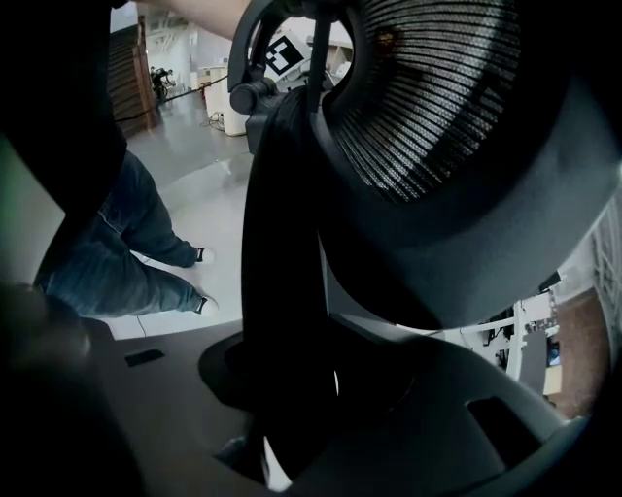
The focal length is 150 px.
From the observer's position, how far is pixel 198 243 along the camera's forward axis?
1006mm

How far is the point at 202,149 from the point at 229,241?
0.987 meters

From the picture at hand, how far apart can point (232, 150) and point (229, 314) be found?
1.362 m

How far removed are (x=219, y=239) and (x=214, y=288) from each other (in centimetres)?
38.8

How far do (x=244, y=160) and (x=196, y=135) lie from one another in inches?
32.78

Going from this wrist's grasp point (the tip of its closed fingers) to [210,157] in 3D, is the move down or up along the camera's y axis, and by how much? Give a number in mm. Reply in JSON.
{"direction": "up", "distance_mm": 817}

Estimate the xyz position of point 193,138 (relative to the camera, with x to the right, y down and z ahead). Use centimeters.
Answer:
(-126.1, -116.7, 116.3)

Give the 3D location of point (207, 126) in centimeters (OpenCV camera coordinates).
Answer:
(-123.8, -144.3, 130.2)

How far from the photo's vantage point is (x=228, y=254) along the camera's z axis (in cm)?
102.4

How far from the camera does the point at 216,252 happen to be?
1.007 meters

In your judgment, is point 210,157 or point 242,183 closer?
point 210,157

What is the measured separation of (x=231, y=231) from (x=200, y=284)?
47.1 cm

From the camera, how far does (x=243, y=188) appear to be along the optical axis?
1.339 meters

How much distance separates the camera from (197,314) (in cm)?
77.3

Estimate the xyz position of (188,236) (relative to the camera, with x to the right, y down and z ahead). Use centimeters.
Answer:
(-98.1, -6.3, 100.5)

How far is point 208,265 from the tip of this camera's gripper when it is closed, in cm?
112.0

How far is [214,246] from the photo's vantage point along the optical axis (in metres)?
1.026

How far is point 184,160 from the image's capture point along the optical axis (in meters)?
0.996

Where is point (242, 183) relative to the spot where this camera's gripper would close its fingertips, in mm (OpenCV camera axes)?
(-662, -664, 1256)

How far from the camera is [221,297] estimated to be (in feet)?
2.894

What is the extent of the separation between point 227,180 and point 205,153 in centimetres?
33.8

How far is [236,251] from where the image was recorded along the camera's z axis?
104.6 cm
